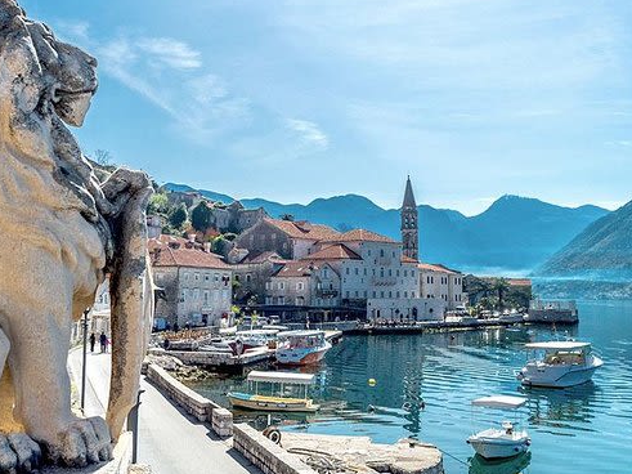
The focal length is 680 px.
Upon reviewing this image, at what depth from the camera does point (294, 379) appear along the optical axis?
30.9m

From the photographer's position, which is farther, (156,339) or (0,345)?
(156,339)

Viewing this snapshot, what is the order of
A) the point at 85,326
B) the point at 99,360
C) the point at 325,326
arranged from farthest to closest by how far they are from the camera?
the point at 325,326, the point at 99,360, the point at 85,326

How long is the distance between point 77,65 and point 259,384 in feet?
114

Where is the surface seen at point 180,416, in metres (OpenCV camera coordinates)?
(-3.52, 4.67, 17.95)

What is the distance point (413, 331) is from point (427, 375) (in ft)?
91.2

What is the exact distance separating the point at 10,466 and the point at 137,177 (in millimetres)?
1372

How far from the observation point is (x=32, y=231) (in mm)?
2742

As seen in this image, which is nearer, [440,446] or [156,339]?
[440,446]

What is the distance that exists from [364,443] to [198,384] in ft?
61.2

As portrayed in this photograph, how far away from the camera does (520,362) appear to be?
159 feet

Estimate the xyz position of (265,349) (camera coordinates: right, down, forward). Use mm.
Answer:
(-3309, 7415, 45279)

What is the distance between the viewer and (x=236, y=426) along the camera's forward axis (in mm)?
14567

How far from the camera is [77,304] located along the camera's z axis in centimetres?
317

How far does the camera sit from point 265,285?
77.1m

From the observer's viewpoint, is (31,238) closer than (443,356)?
Yes

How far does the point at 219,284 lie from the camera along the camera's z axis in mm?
61821

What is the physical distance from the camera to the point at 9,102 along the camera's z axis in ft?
9.08

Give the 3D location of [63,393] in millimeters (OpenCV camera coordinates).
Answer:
(-1015, 628, 2769)

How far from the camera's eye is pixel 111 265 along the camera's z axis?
10.2ft

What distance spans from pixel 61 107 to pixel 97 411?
47.3ft

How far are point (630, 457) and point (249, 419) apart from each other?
44.1ft

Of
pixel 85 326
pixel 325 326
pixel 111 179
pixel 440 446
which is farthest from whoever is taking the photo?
pixel 325 326
